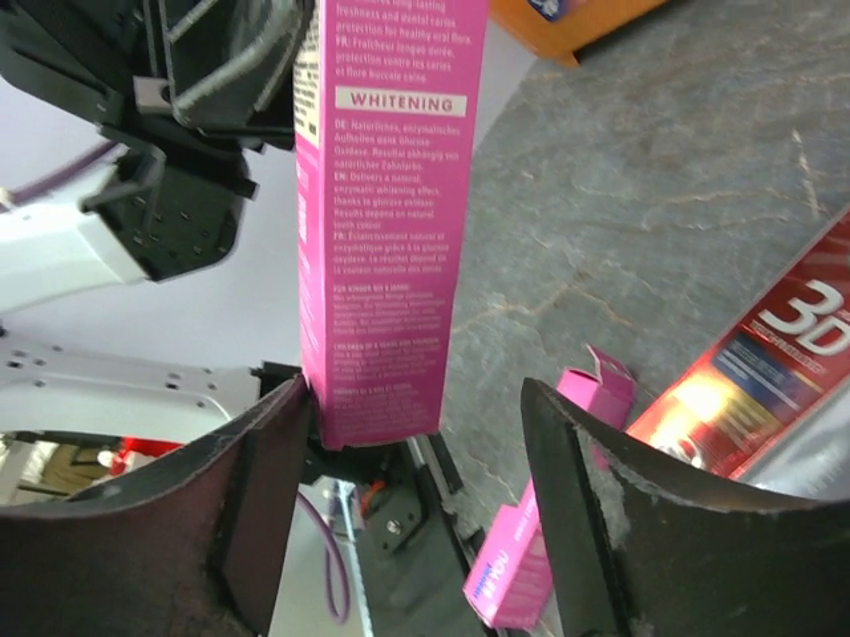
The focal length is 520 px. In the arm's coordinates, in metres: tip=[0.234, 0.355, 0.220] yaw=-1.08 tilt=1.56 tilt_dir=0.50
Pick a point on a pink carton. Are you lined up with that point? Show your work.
Pink carton: pixel (388, 69)
Spot straight below the gripper: (415, 392)
Gap right in the image ≈ 0.059 m (measured in the arm's xy plane; from this camera angle, the point appears left of the landing spot)
Gap up in the image ≈ 0.024 m
Image right, in the arm's axes = (cos(yaw), sin(yaw)) = (cos(-1.08), sin(-1.08)) = (0.471, -0.882)
Image up, in the arm's axes = (-sin(yaw), cos(yaw)) = (0.882, 0.471)
Move = gap right × image right + gap up × image up = 0.059 × (0.471, -0.882) + 0.024 × (0.882, 0.471) = (0.049, -0.041) m
New position = tip + move = (0.234, 0.355) + (0.049, -0.041) = (0.283, 0.314) m
Distance to move = √(0.049² + (-0.041)²) = 0.064 m
Lined up (within 0.02 m)? 0.064 ≥ 0.02, so no
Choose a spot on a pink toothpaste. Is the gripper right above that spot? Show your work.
Pink toothpaste: pixel (509, 583)
Spot straight below the gripper: (415, 392)
Gap right in the image ≈ -0.124 m (measured in the arm's xy plane; from this camera angle, the point appears right of the landing spot)
Gap up in the image ≈ -0.004 m
Image right, in the arm's axes = (cos(yaw), sin(yaw)) = (cos(-1.08), sin(-1.08)) = (0.471, -0.882)
Image up, in the arm's axes = (-sin(yaw), cos(yaw)) = (0.882, 0.471)
Move = gap right × image right + gap up × image up = -0.124 × (0.471, -0.882) + (-0.004) × (0.882, 0.471) = (-0.062, 0.107) m
New position = tip + move = (0.234, 0.355) + (-0.062, 0.107) = (0.172, 0.462) m
Distance to move = √((-0.062)² + 0.107²) = 0.124 m
Lined up (within 0.02 m)? 0.124 ≥ 0.02, so no
